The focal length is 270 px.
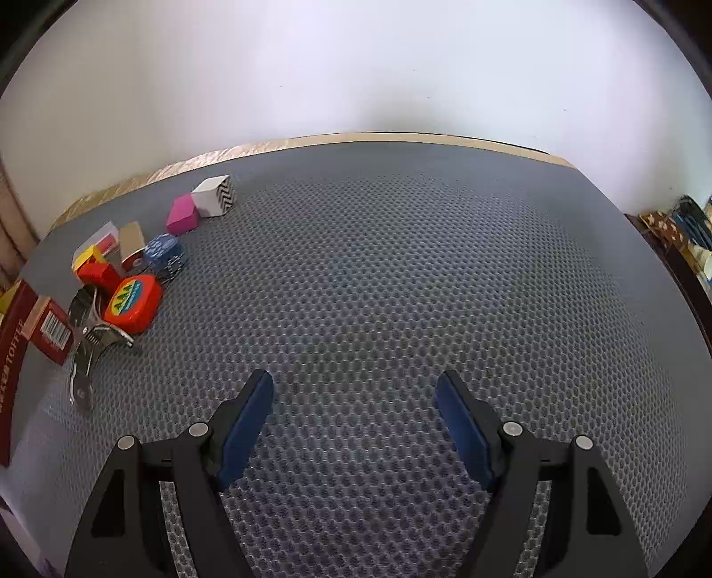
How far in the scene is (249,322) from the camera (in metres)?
0.162

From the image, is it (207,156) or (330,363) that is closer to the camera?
(330,363)

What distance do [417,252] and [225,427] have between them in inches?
6.50

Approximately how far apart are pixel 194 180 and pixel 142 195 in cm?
12.2

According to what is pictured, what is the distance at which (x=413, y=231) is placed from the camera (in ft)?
0.689

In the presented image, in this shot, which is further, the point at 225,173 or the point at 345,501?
the point at 225,173

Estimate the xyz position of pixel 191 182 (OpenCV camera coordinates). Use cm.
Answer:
(-24.1, -17.7, 33.2)

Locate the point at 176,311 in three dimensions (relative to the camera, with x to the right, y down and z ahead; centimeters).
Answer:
(-12.8, 0.7, 17.2)

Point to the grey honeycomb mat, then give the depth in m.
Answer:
[378, 276], 0.181 m

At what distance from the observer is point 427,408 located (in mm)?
122

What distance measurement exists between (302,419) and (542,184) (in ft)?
1.229

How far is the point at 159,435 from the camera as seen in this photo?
11.4 cm

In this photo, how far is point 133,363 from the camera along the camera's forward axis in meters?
0.145

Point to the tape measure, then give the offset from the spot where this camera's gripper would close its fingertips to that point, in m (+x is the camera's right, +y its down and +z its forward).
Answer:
(131, 303), offset (-0.166, -0.035, 0.028)

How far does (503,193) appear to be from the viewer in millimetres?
253

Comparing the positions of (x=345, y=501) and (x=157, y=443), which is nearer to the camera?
(x=157, y=443)

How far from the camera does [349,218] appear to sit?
22.6 cm

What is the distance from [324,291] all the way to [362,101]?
0.329 m

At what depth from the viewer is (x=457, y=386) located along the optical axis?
97mm
